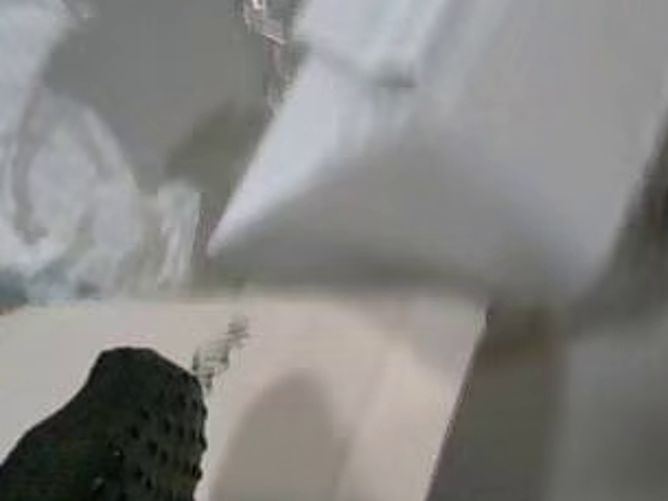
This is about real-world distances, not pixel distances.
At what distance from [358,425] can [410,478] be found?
0.45 inches

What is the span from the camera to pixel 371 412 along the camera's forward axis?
12.1cm

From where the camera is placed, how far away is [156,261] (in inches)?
8.46

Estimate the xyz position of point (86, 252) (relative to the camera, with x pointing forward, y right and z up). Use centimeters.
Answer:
(20.9, -5.6, -0.1)

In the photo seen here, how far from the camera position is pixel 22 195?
0.21 meters

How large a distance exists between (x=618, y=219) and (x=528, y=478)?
59 millimetres

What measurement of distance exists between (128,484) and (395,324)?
0.06m

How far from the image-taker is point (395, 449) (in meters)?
0.12

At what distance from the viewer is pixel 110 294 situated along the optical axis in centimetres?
20.7

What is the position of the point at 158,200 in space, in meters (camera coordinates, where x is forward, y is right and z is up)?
(0.223, -0.043, 0.012)

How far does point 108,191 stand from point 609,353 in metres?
0.12

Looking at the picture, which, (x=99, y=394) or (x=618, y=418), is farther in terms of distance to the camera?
(x=618, y=418)

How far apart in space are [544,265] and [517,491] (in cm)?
5.7

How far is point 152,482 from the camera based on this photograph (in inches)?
3.31

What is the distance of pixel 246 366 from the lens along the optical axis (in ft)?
0.45

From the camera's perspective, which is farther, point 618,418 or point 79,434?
point 618,418

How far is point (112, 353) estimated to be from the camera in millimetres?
106

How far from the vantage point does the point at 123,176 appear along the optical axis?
221mm

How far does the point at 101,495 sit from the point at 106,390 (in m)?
0.02

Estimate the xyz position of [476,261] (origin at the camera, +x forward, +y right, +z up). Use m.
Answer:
(0.119, 0.019, -0.002)
